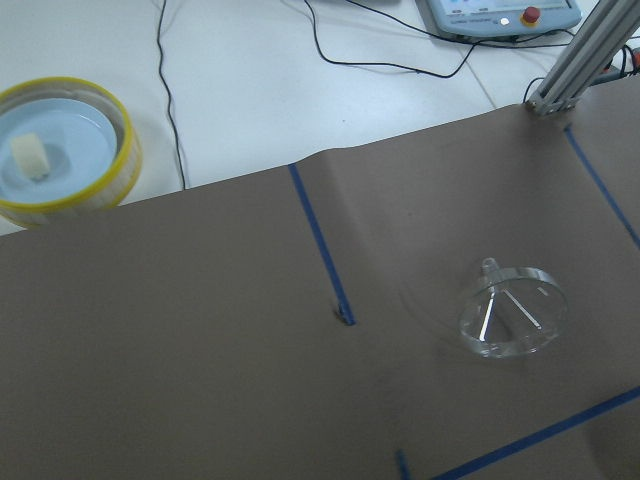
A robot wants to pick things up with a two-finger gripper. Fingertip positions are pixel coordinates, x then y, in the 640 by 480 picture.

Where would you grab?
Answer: [[7, 159], [52, 146]]

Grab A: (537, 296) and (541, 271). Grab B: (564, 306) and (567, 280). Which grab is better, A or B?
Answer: A

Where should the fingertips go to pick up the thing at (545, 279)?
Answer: [[523, 265], [523, 294]]

